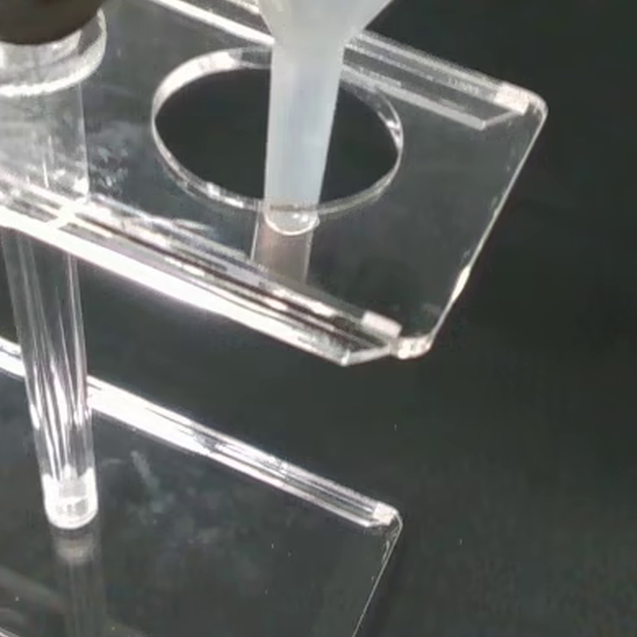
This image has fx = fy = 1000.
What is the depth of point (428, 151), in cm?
18.4
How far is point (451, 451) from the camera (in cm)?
36.9
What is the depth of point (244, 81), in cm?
19.3
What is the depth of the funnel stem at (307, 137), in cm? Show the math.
Physical size ~ 1.0 cm
Opposite edges: (269, 135), (330, 139)
Size in pixels = sqrt((330 - 269)**2 + (139 - 135)**2) = 61 px
Distance = focal length * physical size / size in pixels = 1000 * 1.0 / 61 = 16.4 cm
